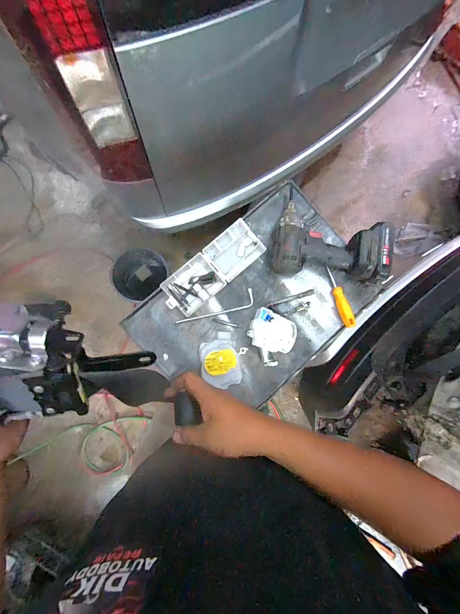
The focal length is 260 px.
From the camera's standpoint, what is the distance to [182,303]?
53.9 centimetres

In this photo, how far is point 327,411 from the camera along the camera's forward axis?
3.466 feet

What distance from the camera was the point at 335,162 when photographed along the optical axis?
1.556m

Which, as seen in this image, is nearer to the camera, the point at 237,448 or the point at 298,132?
the point at 237,448

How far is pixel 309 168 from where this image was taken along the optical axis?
153.9cm

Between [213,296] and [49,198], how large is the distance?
143.3 centimetres

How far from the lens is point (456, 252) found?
968 mm

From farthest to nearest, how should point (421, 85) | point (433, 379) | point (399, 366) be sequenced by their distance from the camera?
point (421, 85), point (399, 366), point (433, 379)

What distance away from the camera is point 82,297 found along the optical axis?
1292 millimetres

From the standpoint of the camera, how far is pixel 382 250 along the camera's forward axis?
50.7cm

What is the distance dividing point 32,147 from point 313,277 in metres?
1.780

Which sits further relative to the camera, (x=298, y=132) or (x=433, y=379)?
(x=298, y=132)

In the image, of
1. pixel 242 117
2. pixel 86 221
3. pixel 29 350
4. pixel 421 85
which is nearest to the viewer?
pixel 29 350

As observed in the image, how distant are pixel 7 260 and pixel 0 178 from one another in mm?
524

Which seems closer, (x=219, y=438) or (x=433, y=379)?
(x=219, y=438)

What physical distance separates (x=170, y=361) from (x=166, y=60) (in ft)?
2.978

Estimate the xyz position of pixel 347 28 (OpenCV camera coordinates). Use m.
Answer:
(0.351, -0.817, 0.842)

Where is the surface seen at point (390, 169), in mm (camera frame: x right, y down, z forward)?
(914, -763, 1529)

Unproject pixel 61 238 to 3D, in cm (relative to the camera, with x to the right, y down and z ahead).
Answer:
(-88.1, -34.7, 143.4)

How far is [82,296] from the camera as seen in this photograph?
129.2 cm

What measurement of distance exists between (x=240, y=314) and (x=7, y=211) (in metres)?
1.606

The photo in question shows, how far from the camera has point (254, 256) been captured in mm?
573

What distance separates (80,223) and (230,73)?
3.352 feet
